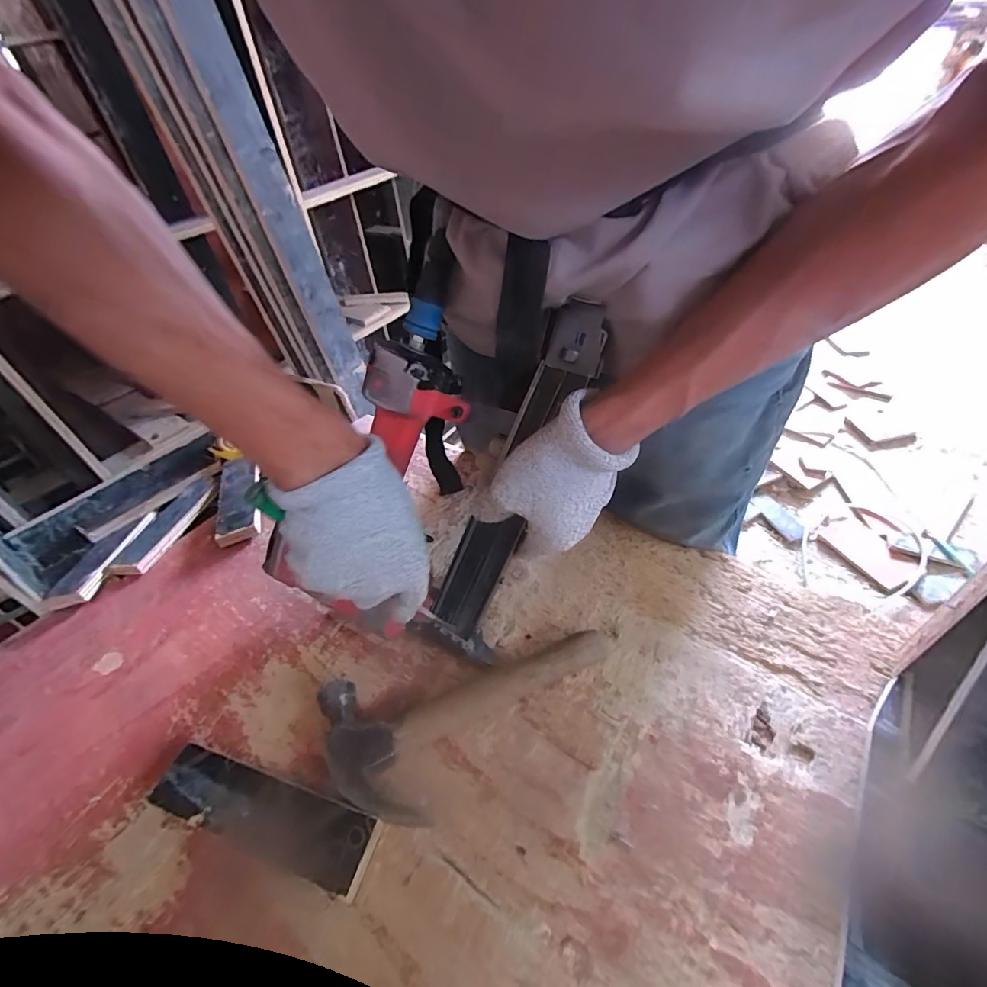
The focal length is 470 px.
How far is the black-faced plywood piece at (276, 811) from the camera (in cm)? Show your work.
Opposite edges: (168, 767), (362, 863)
True size ≈ 16.2 cm
Size in pixels = √((362 - 168)² + (863 - 767)²) = 216 px
Distance from the camera = focal length · true size / size in pixels = 470 · 16.2 / 216 = 35.2 cm
